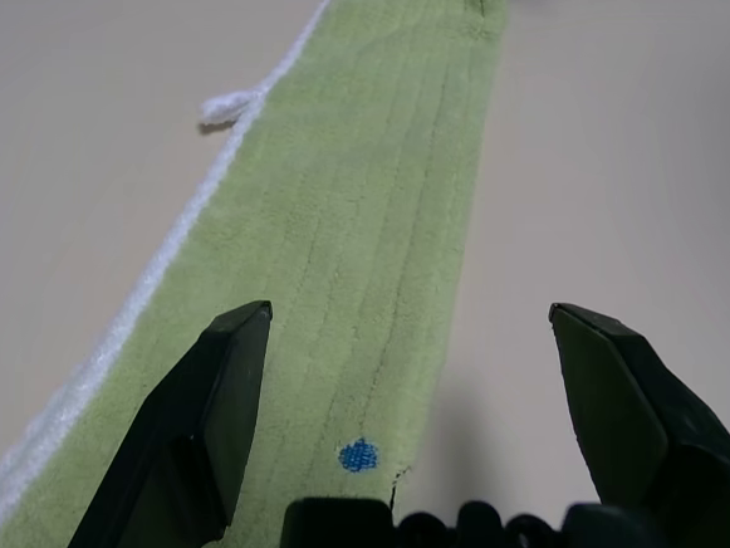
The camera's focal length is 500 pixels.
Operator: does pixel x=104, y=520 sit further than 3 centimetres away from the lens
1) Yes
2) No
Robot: 1
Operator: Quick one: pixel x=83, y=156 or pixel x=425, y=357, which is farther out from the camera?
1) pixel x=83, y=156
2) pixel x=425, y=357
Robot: 1
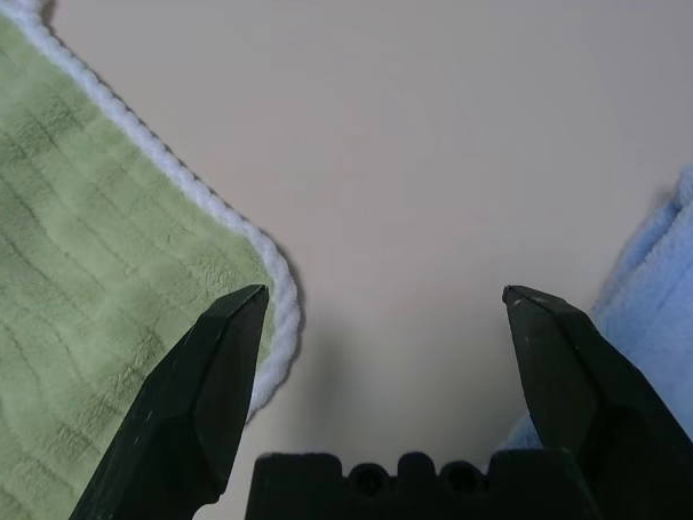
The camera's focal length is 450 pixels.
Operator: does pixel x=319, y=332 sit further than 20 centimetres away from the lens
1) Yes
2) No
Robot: 2
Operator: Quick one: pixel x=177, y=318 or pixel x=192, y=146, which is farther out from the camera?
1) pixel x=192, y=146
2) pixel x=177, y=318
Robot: 1
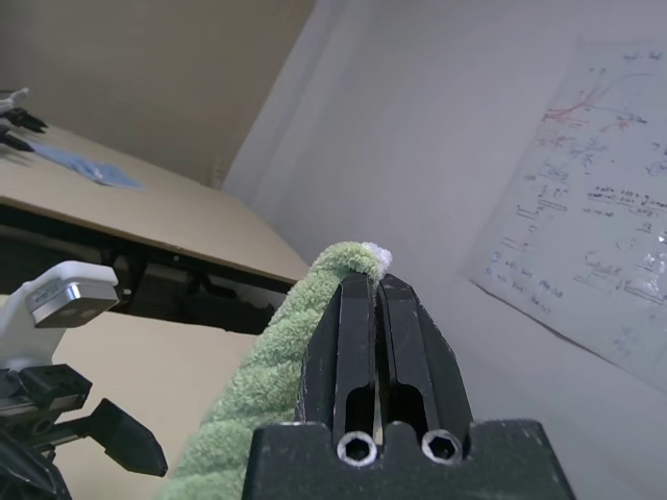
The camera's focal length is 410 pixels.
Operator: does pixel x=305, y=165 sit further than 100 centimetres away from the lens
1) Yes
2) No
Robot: 1
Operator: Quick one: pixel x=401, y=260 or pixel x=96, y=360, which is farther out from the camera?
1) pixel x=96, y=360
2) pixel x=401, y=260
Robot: 2
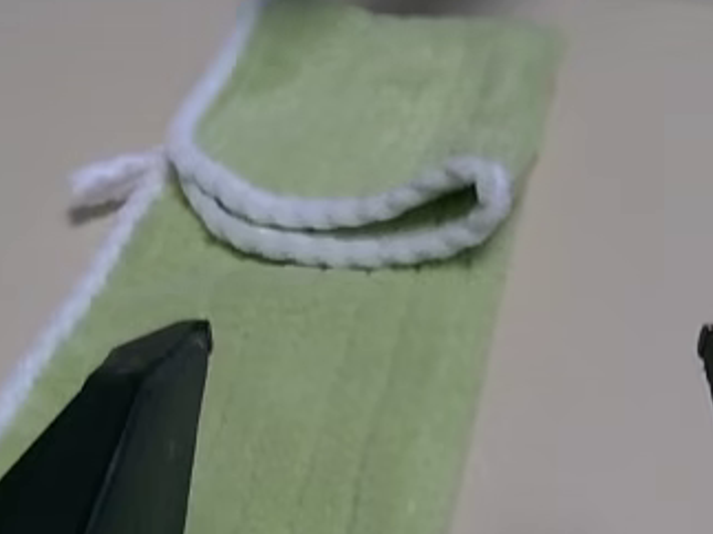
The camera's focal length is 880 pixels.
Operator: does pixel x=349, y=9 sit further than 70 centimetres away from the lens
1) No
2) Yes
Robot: 1
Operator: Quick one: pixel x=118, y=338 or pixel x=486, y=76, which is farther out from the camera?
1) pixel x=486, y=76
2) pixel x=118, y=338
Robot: 1
